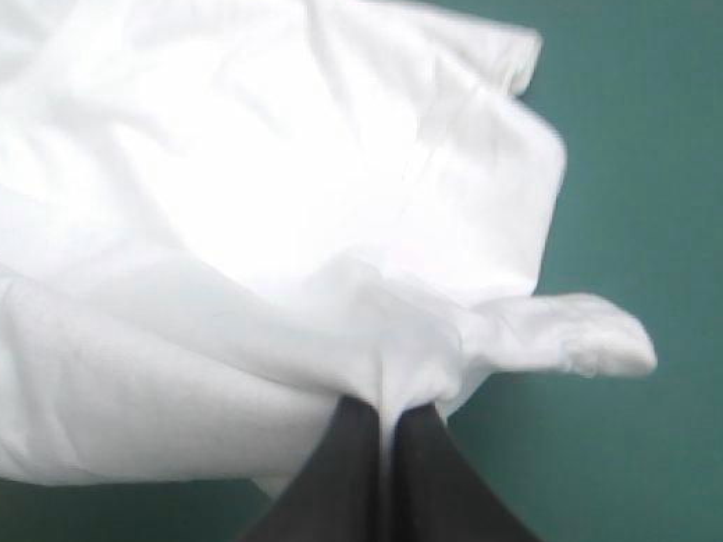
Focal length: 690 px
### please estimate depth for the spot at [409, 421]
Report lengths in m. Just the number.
0.105

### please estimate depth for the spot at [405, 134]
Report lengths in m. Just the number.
0.299

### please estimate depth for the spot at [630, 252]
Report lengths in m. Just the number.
0.294

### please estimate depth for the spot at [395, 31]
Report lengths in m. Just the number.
0.308

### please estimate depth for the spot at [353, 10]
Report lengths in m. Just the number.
0.311

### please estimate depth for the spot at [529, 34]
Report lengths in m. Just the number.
0.311

